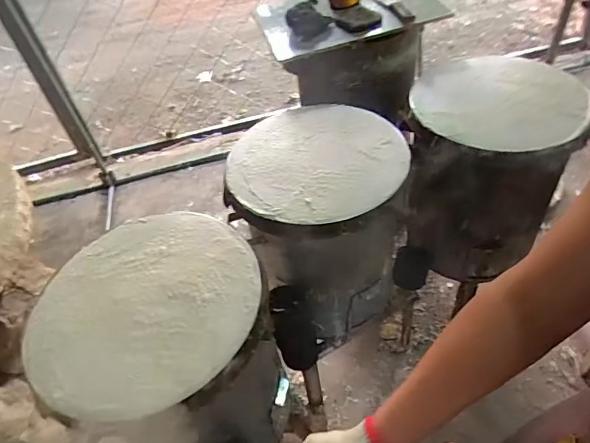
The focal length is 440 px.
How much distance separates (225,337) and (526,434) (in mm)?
464

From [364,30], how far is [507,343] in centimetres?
100.6

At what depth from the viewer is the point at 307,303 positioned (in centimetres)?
103.8

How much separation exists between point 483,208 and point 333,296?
1.436 feet

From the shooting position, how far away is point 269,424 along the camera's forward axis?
948 mm

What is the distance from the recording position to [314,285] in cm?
99.0

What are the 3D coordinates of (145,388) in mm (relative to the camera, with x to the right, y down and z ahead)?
(-218, 243, 645)

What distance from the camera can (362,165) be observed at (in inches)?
36.78

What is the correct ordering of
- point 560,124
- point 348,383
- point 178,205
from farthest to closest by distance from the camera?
point 178,205 → point 348,383 → point 560,124

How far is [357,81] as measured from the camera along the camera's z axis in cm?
124.5

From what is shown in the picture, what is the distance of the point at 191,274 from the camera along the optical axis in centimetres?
76.9

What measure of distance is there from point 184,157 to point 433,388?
221.1 cm

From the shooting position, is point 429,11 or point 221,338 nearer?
point 221,338

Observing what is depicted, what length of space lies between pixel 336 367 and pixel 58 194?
171.7 centimetres

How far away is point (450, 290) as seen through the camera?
5.497 ft

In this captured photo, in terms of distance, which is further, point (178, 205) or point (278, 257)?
point (178, 205)

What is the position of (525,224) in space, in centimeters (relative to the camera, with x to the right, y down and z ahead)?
(60.1, 0.8, 113.6)

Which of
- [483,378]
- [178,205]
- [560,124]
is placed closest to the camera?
[483,378]

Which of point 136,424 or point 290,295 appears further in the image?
point 290,295

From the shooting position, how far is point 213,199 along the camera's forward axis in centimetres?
211.8

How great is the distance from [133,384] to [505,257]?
3.237 feet

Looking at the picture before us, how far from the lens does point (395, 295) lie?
1.272 m

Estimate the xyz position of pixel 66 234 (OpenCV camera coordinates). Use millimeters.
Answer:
(-1087, 63, 2098)
